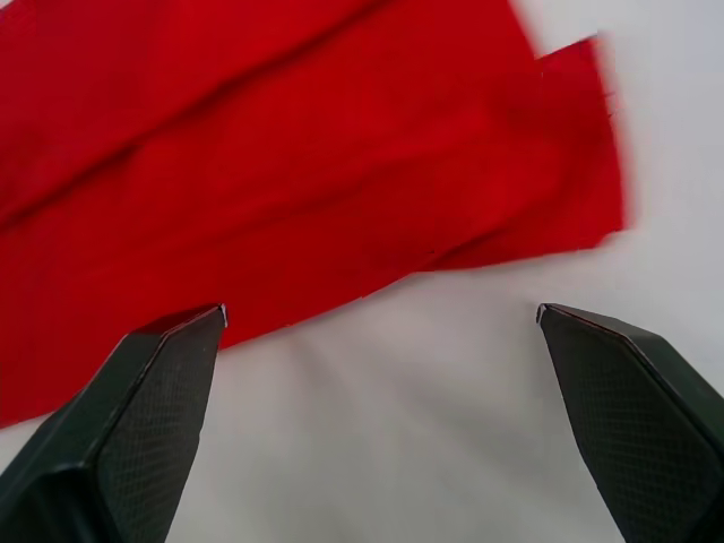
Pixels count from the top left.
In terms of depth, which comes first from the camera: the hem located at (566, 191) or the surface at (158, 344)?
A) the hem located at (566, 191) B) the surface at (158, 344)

B)

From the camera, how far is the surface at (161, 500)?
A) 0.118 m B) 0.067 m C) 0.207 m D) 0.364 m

B)

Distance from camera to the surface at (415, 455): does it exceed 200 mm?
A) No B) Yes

A)

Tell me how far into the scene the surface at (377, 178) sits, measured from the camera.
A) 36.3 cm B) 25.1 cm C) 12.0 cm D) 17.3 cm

C)

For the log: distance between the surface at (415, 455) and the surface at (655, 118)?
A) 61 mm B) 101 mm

B)

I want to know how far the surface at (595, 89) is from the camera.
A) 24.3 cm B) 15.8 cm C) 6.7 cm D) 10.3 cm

D)

